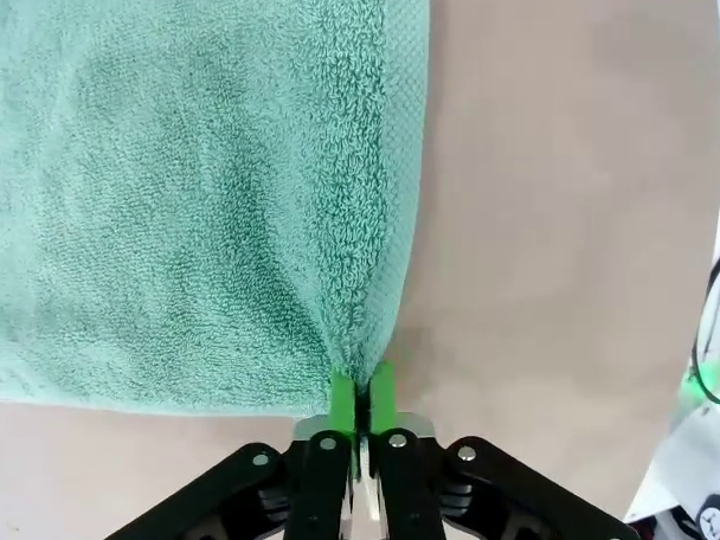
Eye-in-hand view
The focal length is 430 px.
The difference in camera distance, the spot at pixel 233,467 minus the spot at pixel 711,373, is -22.6 centimetres.
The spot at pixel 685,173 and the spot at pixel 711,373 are 32.4 centimetres apart.
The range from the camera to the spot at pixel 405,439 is 10.2 centimetres.
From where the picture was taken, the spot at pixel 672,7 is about 11.1 centimetres away.
